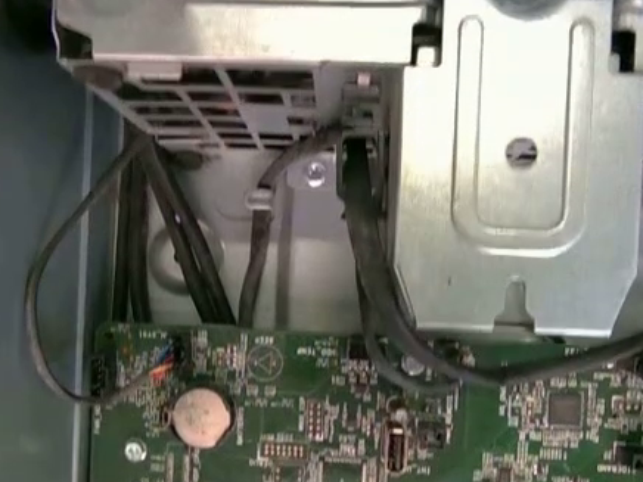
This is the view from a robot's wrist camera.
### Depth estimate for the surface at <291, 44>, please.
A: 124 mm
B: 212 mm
A: 124 mm

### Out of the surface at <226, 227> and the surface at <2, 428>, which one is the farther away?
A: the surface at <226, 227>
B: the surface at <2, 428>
A: the surface at <226, 227>

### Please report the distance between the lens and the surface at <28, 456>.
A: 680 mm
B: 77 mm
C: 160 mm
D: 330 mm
C: 160 mm

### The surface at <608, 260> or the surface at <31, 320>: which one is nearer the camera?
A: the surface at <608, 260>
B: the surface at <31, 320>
A: the surface at <608, 260>

